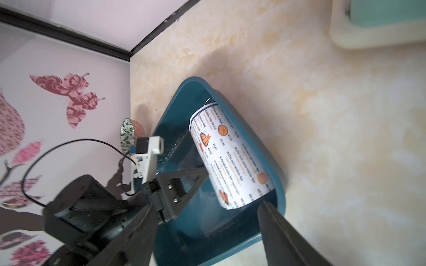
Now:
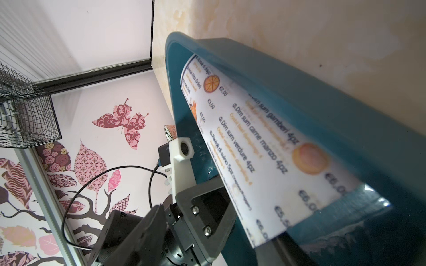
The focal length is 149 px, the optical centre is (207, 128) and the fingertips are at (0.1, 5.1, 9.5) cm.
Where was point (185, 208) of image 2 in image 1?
[163, 183]
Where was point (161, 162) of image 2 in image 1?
[137, 150]
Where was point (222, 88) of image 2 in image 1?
[229, 135]
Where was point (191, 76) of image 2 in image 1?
[208, 118]
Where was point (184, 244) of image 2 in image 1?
[156, 207]
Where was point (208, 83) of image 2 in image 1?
[221, 129]
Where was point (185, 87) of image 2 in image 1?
[200, 120]
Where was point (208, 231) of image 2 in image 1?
[176, 200]
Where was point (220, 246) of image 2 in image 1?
[182, 209]
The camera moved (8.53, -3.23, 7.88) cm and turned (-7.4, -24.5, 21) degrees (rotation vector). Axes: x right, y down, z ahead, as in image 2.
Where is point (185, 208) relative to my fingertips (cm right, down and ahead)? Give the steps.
Same point in image 1: (163, 183)
Lens distortion: small
Corrected for the turn = (163, 183) rotated by (7.4, 24.5, -21) degrees = (245, 162)
Disparity in x = 245 - 185 = 60 px
Pixels from centre = 245 - 207 = 38 px
Depth = (focal length * move right - pixels from centre * move ahead) / disparity = (149 * 8.53 - 38 * 7.88) / 60 = (1270.97 - 299.44) / 60 = 971.53 / 60 = 16.2 cm
Right of the camera: about -2.4 cm
Down from the camera: about 8.1 cm
From the fingertips = (right, down, depth) - fingertips = (-2.4, 8.1, 16.2) - (0.1, 5.1, 9.5) = (-2.5, 3.0, 6.7) cm
Would closing now pinch that exact spot? no
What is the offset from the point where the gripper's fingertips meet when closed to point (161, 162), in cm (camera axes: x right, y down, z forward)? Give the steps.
Same point in image 1: (137, 150)
Lens distortion: small
Corrected for the turn = (137, 150) rotated by (7.4, 24.5, -21) degrees = (212, 140)
Disparity in x = 212 - 161 = 51 px
Pixels from centre = 212 - 207 = 5 px
Depth = (focal length * move right - pixels from centre * move ahead) / disparity = (149 * 8.53 - 5 * 7.88) / 51 = (1270.97 - 39.4) / 51 = 1231.57 / 51 = 24.1 cm
Right of the camera: about -7.4 cm
Down from the camera: about 5.2 cm
From the fingertips = (right, down, depth) - fingertips = (-7.4, 5.2, 24.1) - (0.1, 5.1, 9.5) = (-7.5, 0.1, 14.6) cm
Would closing now pinch that exact spot? no
